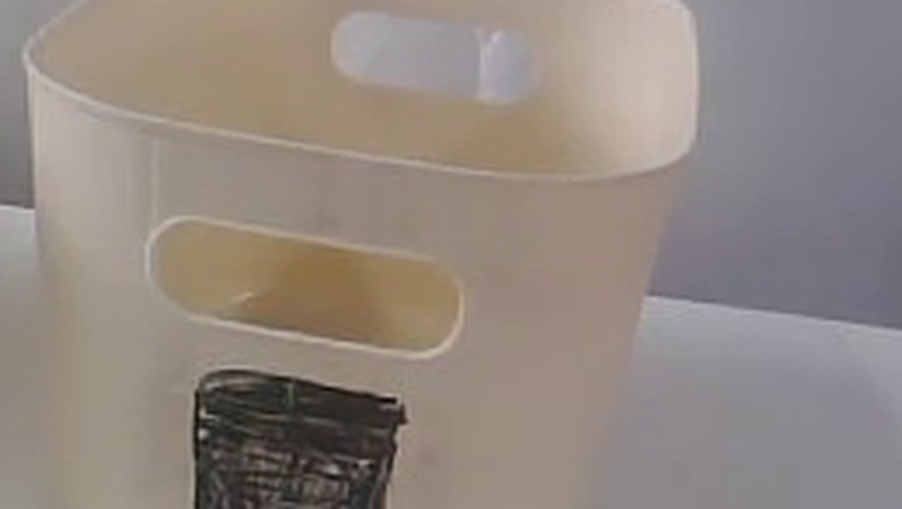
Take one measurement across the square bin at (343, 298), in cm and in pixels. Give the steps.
Actual size ~ 15.5 cm
Edges: (41, 230), (632, 329)
Apparent size = sqrt((632 - 41)**2 + (329 - 230)**2) = 599 px
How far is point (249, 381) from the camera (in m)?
0.448
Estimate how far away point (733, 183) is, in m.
0.770
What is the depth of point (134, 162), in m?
0.418
